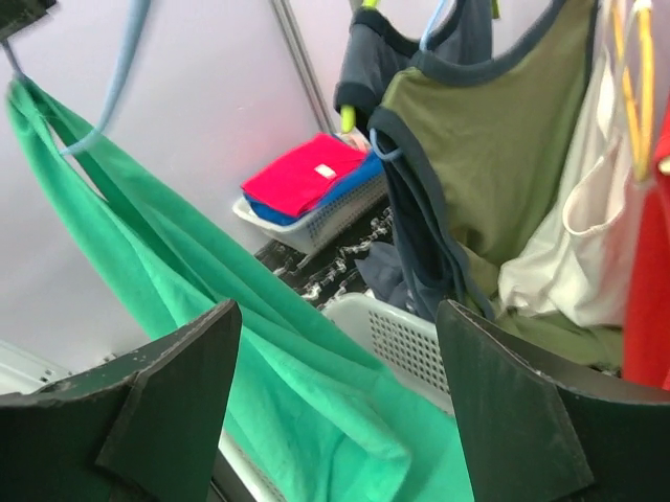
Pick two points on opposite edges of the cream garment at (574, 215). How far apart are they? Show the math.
True size ~ 30.6 cm
Endpoints: (558, 311), (605, 46)
Size in the image = sqrt((605 - 558)**2 + (311 - 46)**2) = 269 px
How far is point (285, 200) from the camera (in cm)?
85.9
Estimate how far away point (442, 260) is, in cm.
43.2
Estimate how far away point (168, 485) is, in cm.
8.8
